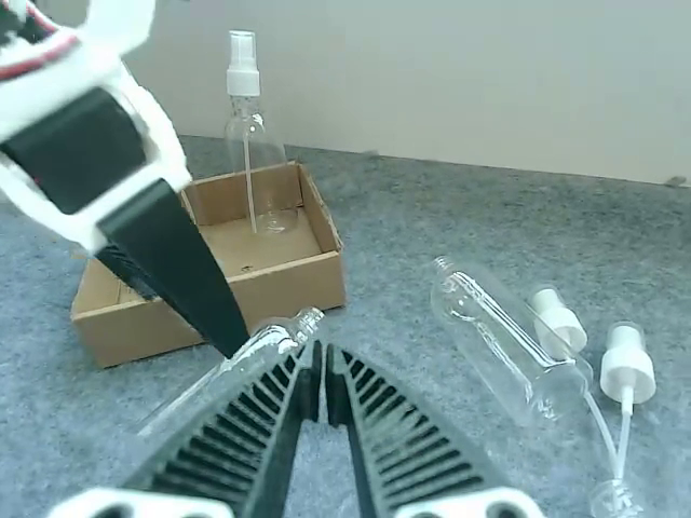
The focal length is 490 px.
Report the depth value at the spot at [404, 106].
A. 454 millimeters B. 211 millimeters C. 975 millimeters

A

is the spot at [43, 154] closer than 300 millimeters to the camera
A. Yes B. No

A

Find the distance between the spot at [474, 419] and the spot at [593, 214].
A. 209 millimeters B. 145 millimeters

A

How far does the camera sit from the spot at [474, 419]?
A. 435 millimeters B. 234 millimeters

B

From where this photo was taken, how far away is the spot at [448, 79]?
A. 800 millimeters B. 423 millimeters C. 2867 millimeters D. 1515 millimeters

B

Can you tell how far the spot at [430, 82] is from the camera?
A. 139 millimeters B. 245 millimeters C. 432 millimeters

C

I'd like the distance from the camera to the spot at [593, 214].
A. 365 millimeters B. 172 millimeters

A

